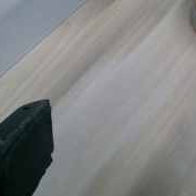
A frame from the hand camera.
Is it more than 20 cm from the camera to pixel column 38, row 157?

No

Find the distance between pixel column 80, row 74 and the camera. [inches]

Measured from the camera, pixel column 80, row 74 is 6.7 in away.

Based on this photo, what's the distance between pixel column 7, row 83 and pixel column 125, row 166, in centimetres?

A straight line from pixel column 7, row 83 to pixel column 125, row 166 would be 9.8 cm long.

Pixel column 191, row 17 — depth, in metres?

The camera is separated from pixel column 191, row 17 by 0.181 m.

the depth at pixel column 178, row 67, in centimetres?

Seen from the camera, pixel column 178, row 67 lies at a depth of 16.6 cm.

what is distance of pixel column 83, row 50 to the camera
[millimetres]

The distance from the camera to pixel column 83, row 50 is 180 mm.

